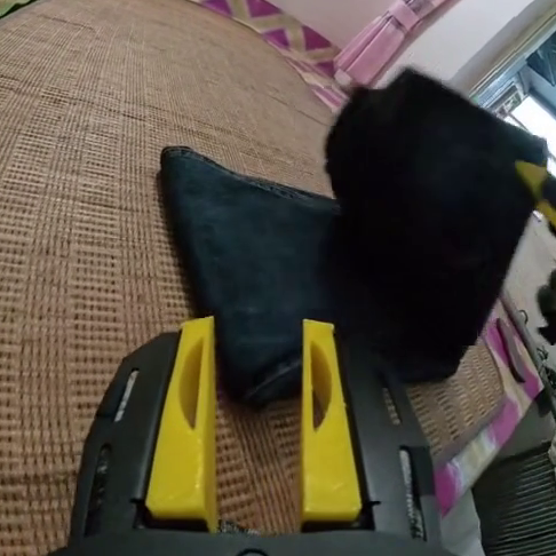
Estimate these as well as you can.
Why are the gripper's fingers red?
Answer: They're yellow, not red.
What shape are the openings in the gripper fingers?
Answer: Elongated ovals.
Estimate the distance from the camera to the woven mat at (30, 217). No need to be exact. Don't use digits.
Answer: twenty-six centimetres
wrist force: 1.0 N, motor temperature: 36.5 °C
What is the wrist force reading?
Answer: The wrist force reading is 1.0 N.
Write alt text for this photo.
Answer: A robot gripper's view of dark folded fabric being handled on a woven mat.
